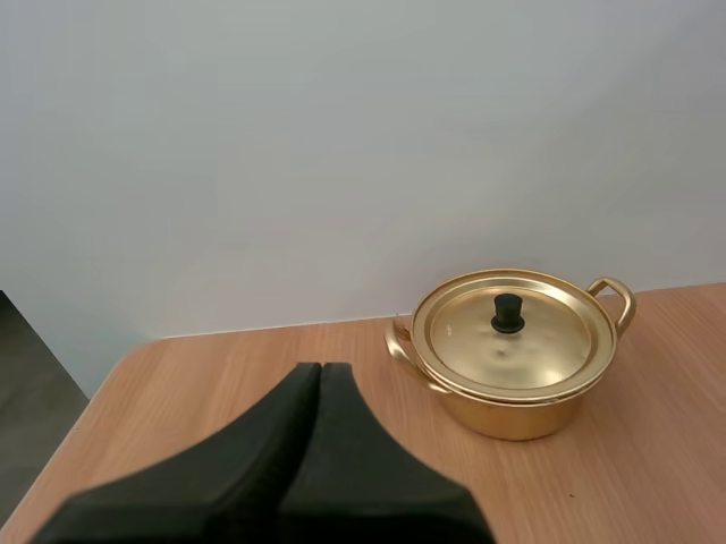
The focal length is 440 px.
The 3D distance between the spot at column 73, row 39 and the spot at column 224, row 220 comes to 19.4 cm.
The spot at column 40, row 227 lies at a distance from the spot at column 433, row 18 of about 44.4 cm.
The camera sees the spot at column 340, row 169 at a depth of 42.8 cm.
